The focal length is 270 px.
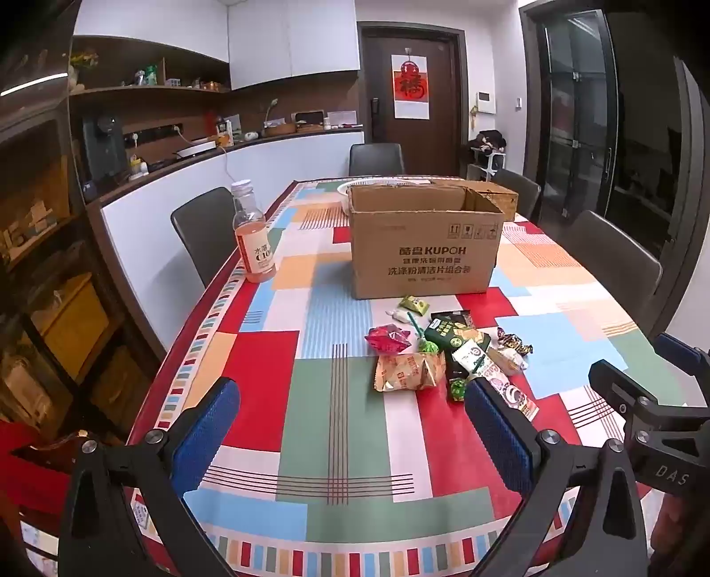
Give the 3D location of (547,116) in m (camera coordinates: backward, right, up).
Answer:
(-1.230, 1.405, 1.327)

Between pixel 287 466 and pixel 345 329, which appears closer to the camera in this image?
pixel 287 466

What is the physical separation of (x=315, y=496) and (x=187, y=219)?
0.90 metres

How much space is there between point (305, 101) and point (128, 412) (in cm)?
245.9

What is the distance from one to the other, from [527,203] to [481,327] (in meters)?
0.71

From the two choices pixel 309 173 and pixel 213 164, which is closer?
pixel 213 164

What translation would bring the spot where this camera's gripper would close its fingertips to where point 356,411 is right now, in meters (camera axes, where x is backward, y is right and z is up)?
(-0.151, 0.005, -0.085)

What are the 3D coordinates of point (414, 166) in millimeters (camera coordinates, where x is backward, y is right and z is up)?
(-2380, 610, 1320)

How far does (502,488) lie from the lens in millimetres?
188

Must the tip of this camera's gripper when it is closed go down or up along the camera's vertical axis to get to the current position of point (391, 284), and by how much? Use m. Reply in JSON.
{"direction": "up", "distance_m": 0.062}

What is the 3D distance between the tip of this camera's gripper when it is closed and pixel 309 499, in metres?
0.17

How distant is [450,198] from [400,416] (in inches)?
15.56

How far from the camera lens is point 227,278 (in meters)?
0.53

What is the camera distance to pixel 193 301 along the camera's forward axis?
115.4 centimetres

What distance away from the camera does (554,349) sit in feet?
1.04

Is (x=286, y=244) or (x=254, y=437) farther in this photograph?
(x=286, y=244)

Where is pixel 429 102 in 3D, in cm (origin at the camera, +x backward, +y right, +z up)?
(-196.8, 71.8, 185.4)

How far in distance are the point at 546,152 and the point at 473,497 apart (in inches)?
86.67

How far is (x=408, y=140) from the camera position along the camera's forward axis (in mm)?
2218

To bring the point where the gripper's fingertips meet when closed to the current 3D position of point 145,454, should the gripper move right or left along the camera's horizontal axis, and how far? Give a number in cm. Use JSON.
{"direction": "left", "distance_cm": 6.0}

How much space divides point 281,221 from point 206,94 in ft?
5.66

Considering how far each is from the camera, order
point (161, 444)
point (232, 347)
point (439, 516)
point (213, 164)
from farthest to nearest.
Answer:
point (213, 164) → point (232, 347) → point (439, 516) → point (161, 444)

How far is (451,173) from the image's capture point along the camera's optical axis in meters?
2.40

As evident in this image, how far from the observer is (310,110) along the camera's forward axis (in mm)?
1876

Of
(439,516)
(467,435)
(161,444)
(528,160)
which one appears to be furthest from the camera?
(528,160)

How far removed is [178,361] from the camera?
1.127ft

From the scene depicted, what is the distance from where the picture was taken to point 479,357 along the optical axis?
29.2 cm
